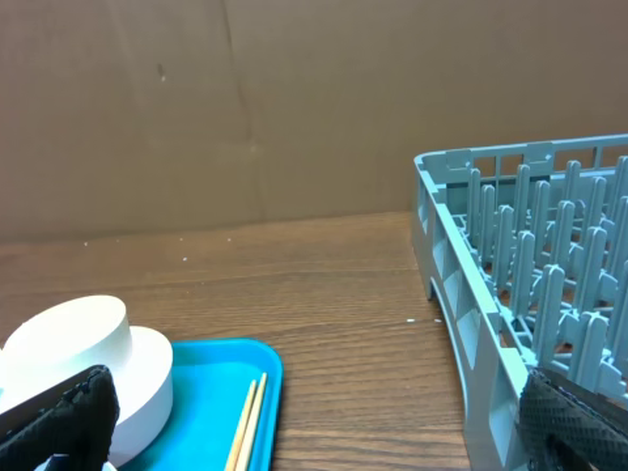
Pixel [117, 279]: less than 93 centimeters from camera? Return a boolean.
True

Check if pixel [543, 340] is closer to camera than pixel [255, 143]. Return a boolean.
True

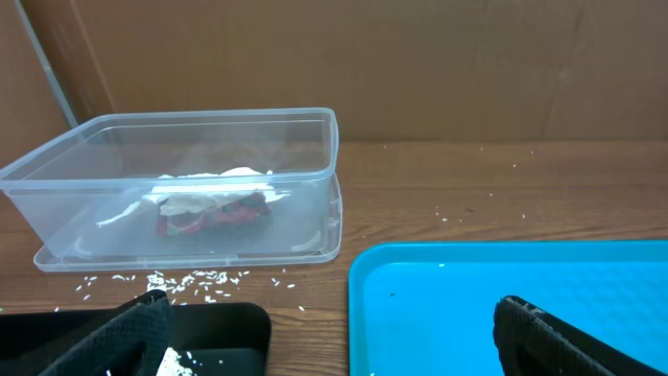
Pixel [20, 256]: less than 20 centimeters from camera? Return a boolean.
False

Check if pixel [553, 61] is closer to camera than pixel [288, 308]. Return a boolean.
False

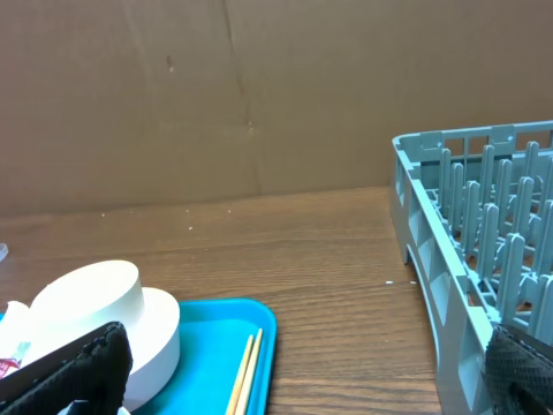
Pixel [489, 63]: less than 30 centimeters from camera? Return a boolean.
False

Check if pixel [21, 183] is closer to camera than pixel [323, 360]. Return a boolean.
False

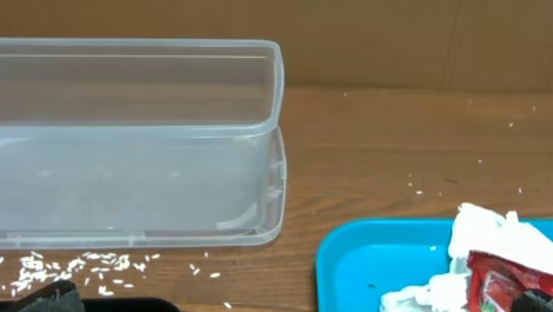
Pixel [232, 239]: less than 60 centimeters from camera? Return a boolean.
True

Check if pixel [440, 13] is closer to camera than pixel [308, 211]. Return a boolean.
False

